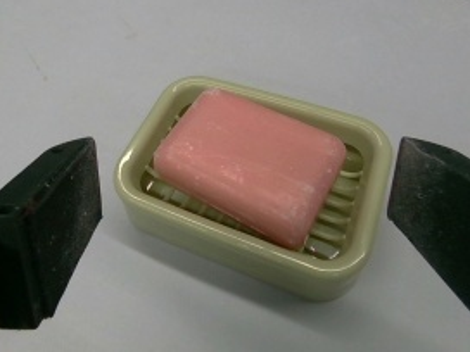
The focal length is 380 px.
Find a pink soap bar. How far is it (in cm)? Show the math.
Pixel: (241, 156)
Edge pixels: (175, 126), (323, 198)
Span in pixels = sqrt((323 - 175)^2 + (198 - 126)^2) = 165 px
Real span ≈ 7.4 cm
Depth = focal length * real span / span in pixels = 380 * 7.4 / 165 = 17.0 cm
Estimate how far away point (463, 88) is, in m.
0.23
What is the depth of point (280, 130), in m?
0.17
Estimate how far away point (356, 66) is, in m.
0.25
